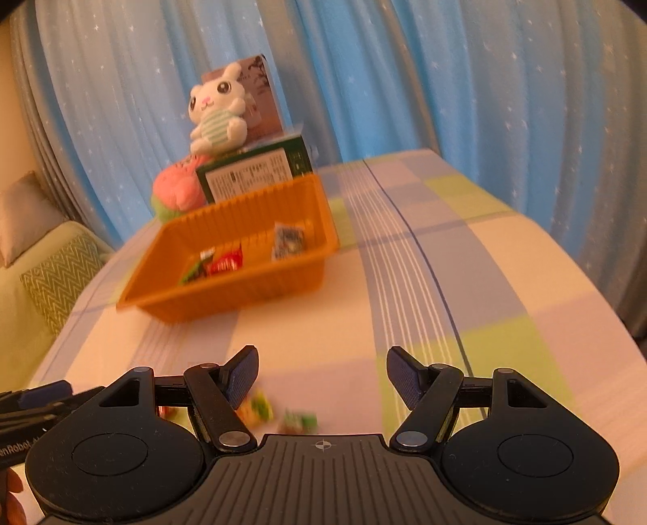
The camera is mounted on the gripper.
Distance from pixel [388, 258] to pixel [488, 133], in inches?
Roughly 23.2 in in a straight line.

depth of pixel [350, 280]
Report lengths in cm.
Around 33.8 cm.

